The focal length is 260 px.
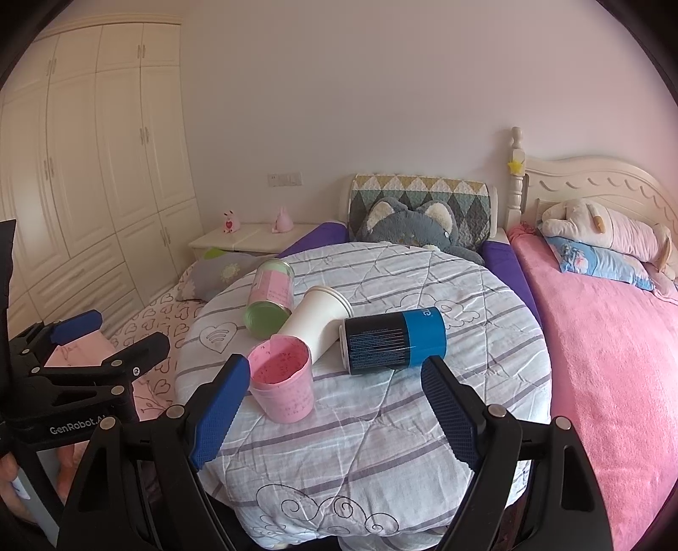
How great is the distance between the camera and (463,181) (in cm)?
104.8

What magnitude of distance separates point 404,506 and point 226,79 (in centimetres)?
213.8

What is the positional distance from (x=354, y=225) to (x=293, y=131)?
71.4cm

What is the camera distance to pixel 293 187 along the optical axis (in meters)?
1.515

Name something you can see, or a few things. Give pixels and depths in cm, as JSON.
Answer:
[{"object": "pink cup", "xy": [283, 384], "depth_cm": 20.5}, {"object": "blue-and-black can", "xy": [394, 337], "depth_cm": 26.0}, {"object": "white paper cup", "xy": [316, 324], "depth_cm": 29.3}, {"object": "green-and-pink canister", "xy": [271, 299], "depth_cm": 32.8}, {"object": "round quilt-covered table", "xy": [382, 466], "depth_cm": 18.5}]

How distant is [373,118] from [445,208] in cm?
61.3

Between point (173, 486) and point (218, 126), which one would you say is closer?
point (173, 486)

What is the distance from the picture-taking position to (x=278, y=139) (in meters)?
1.383

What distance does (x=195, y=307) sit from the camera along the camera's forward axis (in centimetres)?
123.3

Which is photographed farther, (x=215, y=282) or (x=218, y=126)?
(x=218, y=126)

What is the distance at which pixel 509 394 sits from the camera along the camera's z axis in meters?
0.223

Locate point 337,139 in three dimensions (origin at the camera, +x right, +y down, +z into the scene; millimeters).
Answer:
(19, -819, 1254)

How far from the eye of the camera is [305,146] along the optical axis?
4.415 feet

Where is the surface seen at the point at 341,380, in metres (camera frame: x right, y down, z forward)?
(0.009, 0.100, 0.282)

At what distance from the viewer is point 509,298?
0.377m

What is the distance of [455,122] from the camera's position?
95.8cm

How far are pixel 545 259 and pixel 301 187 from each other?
1351 mm

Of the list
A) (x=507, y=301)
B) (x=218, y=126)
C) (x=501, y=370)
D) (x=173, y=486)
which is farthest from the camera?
(x=218, y=126)
